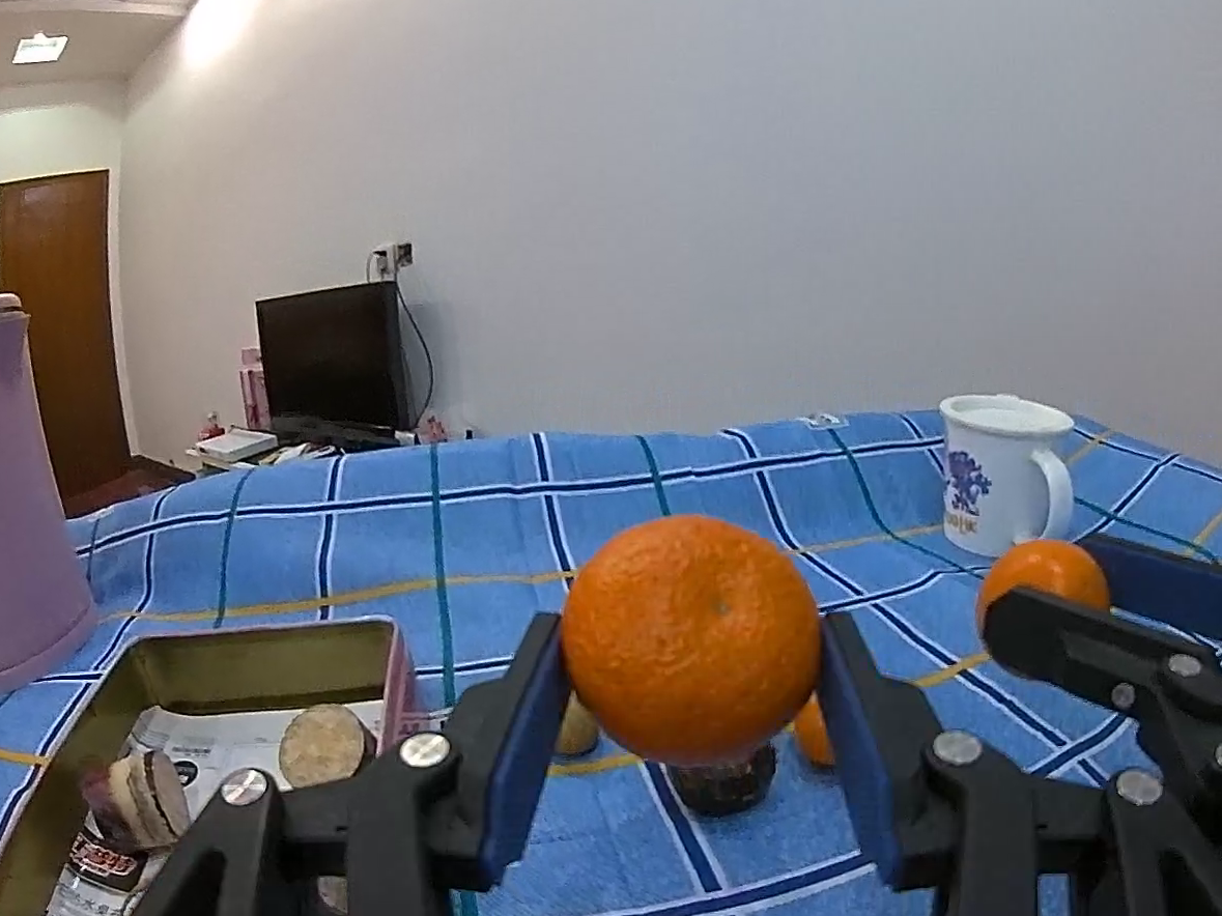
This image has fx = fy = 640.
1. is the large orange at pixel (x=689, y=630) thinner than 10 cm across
yes
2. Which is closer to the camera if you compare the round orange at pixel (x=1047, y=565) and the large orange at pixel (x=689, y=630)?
the large orange
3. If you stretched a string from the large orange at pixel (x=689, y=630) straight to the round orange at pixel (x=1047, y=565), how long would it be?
8.9 cm
